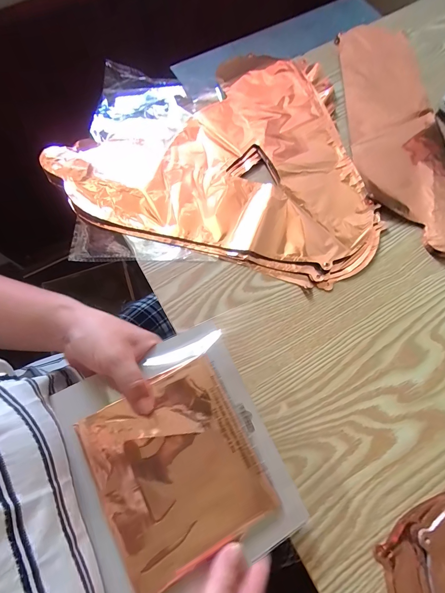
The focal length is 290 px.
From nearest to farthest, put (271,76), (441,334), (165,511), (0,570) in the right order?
(0,570)
(165,511)
(441,334)
(271,76)

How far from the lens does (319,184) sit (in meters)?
0.405

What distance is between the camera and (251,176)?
412 millimetres

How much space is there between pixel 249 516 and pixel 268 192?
1.175 feet

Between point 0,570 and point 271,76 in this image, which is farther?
point 271,76

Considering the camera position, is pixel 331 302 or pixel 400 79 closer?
pixel 331 302

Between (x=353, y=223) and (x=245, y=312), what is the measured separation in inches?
7.34

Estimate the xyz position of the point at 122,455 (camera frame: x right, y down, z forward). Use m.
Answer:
(-0.083, 0.131, 0.243)

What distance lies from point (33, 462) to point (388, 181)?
0.494 meters

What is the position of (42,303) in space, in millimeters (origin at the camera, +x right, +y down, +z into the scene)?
(-170, 7, 277)

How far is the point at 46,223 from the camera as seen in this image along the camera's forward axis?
1087 millimetres

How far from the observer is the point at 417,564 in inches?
10.48

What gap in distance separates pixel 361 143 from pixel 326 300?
0.841 ft

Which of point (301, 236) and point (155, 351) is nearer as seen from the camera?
point (155, 351)

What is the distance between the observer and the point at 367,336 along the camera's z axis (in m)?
0.340

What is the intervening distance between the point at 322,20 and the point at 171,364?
716 mm

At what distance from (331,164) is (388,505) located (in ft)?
1.340

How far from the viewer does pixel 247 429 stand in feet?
0.866

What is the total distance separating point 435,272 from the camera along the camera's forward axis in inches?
14.52

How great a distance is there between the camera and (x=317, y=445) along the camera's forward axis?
300 mm

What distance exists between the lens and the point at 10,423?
0.193m

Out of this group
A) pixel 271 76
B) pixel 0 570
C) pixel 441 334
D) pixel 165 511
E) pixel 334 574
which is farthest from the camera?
pixel 271 76

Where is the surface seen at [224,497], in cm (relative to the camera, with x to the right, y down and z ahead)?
(0.1, 16.6, 24.2)
